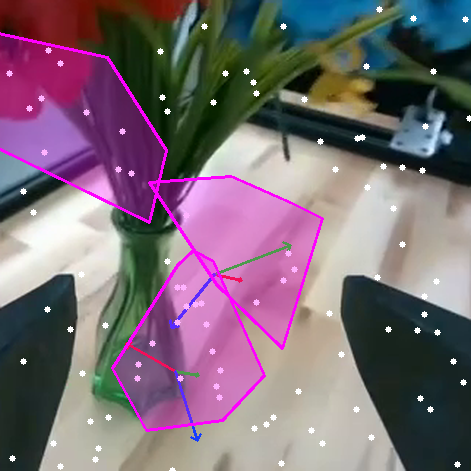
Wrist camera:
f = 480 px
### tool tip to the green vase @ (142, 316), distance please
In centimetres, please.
Approx. 16.5 cm.

